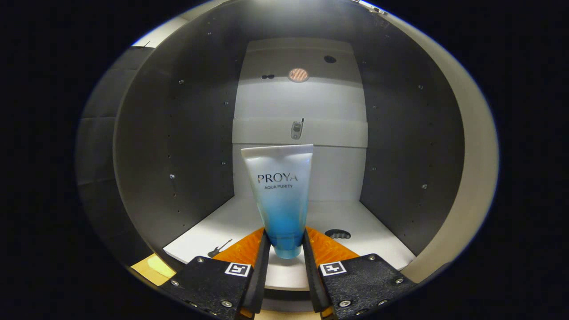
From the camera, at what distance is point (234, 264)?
6.4cm

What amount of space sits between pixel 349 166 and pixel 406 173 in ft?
0.548

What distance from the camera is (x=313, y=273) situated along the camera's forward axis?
0.205ft

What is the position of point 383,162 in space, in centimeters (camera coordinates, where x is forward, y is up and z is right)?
(24.5, 0.8, 19.0)

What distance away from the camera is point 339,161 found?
334mm

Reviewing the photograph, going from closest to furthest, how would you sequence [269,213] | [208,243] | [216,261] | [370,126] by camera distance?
[216,261]
[269,213]
[208,243]
[370,126]

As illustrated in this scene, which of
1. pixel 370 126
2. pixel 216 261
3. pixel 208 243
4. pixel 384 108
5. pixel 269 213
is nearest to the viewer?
pixel 216 261

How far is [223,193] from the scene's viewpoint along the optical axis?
31.6 cm

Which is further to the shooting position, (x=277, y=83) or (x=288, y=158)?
(x=277, y=83)

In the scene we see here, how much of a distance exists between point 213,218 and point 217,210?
0.043 metres

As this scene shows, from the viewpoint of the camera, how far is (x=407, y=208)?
152 millimetres

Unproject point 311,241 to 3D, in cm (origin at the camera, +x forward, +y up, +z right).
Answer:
(10.9, -7.5, 2.0)

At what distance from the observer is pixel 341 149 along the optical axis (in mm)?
330

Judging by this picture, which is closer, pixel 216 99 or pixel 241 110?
pixel 216 99

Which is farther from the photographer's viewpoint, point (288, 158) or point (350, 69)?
point (350, 69)

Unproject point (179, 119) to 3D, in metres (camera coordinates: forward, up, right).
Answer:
(0.161, 0.079, -0.161)

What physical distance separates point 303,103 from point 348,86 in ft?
0.465

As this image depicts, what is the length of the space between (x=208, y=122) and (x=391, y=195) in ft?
1.224

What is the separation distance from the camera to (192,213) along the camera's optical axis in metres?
0.197

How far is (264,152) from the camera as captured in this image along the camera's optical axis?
3.54 inches

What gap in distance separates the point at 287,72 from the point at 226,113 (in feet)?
0.689

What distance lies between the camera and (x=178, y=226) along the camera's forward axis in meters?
0.153

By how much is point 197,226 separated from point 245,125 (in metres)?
0.280
